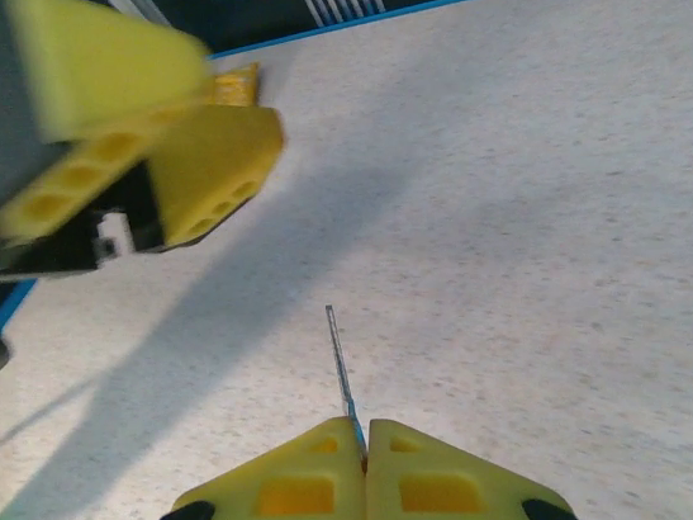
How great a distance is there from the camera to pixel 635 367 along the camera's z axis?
0.945 feet

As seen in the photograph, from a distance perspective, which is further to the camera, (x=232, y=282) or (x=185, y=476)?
(x=232, y=282)

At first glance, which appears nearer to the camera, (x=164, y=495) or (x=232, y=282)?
(x=164, y=495)

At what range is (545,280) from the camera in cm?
34.6

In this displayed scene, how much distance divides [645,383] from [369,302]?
0.668 ft

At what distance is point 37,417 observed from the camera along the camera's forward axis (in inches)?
20.79

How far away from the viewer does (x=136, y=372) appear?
1.624 ft

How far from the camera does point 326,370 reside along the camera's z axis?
0.390 metres

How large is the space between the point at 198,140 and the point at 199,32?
0.806m

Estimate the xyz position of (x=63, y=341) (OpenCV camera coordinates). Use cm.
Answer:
(-33.1, 9.6, 58.5)

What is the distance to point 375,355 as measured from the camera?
0.376 metres

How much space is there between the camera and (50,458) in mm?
482

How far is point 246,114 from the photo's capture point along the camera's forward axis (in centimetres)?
18.4

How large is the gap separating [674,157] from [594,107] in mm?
87

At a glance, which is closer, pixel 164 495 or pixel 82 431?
pixel 164 495

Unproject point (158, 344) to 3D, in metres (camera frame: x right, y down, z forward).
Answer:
(-0.189, 0.085, 0.502)

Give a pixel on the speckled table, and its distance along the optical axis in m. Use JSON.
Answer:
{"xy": [561, 207], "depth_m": 0.373}

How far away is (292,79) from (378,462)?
0.681 meters

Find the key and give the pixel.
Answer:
[343,372]
